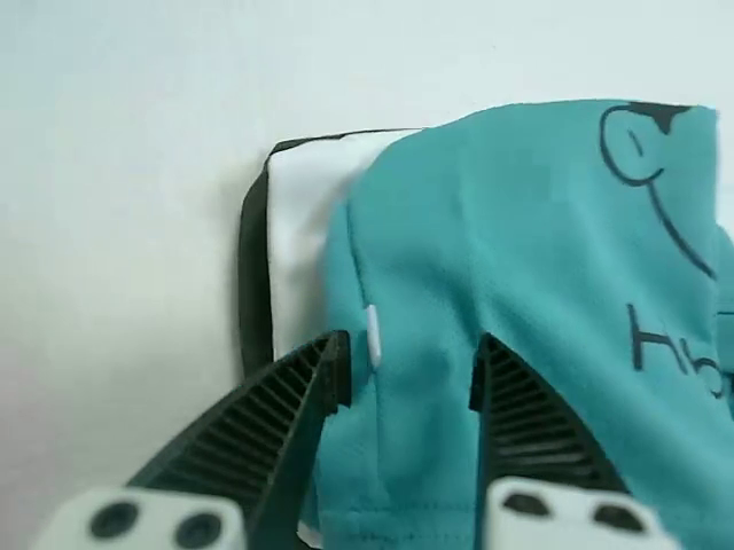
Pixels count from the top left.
For pixel (658, 197) versus the black shirt near (249, 264), the deeper object is the black shirt near (249, 264).
In the depth comparison of the white shirt near (301, 217) and pixel (498, 480), the closer one is pixel (498, 480).
The depth gap between pixel (496, 327) and the farther pixel (568, 87) is 127 mm.
